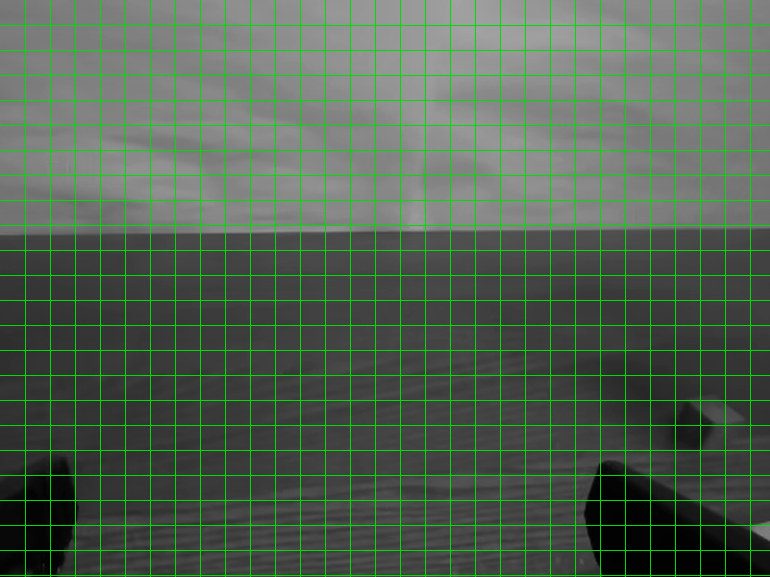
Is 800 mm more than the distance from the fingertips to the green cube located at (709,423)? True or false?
true
